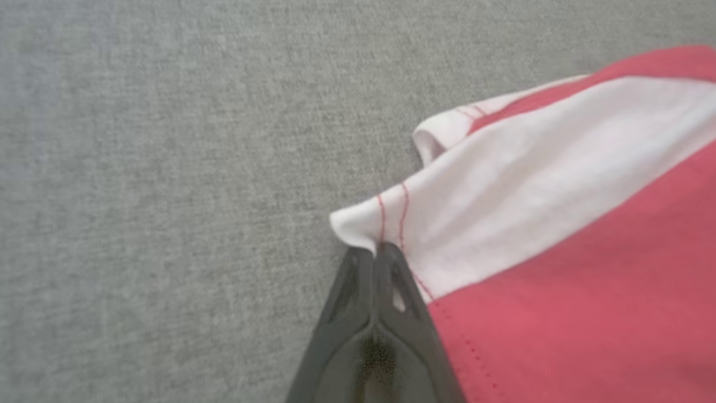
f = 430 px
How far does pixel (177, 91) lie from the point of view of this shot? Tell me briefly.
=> Looking through the camera, pixel (177, 91) is about 4.4in away.
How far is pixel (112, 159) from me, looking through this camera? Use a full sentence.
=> From where the picture was taken, pixel (112, 159) is about 4.0in away.
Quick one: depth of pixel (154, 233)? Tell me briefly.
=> Pixel (154, 233) lies at roughly 3.7in from the camera.
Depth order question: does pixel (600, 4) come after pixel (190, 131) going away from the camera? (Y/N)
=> Y
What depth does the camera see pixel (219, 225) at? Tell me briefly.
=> The scene depth at pixel (219, 225) is 3.9in.
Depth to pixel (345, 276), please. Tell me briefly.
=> Pixel (345, 276) appears at a camera distance of 3.6in.
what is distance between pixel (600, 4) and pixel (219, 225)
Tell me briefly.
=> Taking depth into account, pixel (600, 4) and pixel (219, 225) are 6.8in apart.
